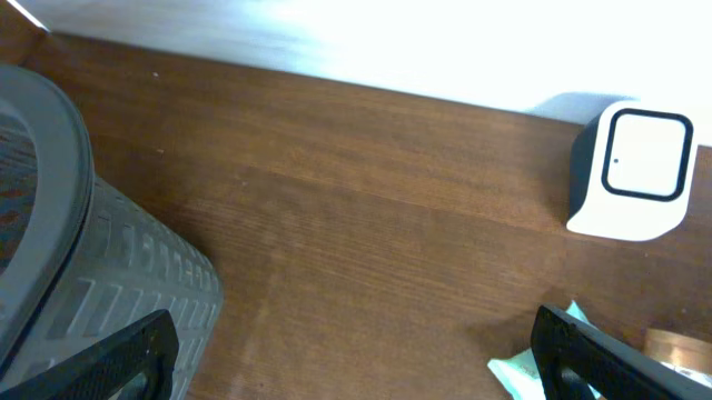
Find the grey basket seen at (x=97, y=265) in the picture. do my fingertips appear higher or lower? lower
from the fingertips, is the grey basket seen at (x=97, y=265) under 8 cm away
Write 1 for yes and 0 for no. 0
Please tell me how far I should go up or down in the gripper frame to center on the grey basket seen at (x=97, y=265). 3.6 cm down
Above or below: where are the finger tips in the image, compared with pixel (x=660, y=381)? above
